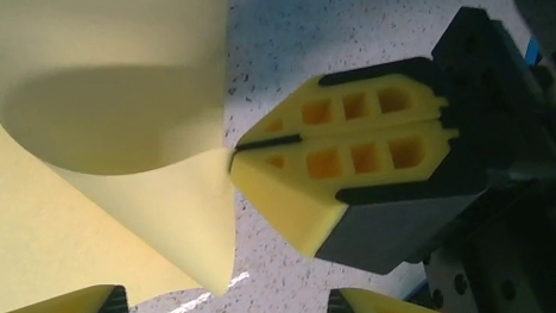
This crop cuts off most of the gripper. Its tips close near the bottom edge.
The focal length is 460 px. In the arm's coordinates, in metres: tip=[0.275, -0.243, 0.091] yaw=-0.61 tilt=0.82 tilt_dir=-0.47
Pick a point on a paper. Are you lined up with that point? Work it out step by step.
Paper: pixel (90, 7)
Going straight down, the gripper lands at: (42, 181)
Error right in the image ~ 0.022 m
Error up in the image ~ 0.052 m
Image right, in the arm's axes = (cos(yaw), sin(yaw)) = (cos(-0.61), sin(-0.61)) = (0.820, -0.573)
Image up, in the arm's axes = (-sin(yaw), cos(yaw)) = (0.573, 0.820)
Move = error right * image right + error up * image up = 0.022 * (0.820, -0.573) + 0.052 * (0.573, 0.820) = (0.048, 0.030) m
Goal = tip + move = (0.275, -0.243) + (0.048, 0.030) = (0.323, -0.213) m
Length of the move = sqrt(0.048**2 + 0.030**2) = 0.057 m
Lined up (within 0.02 m)? 0.057 >= 0.02, so no
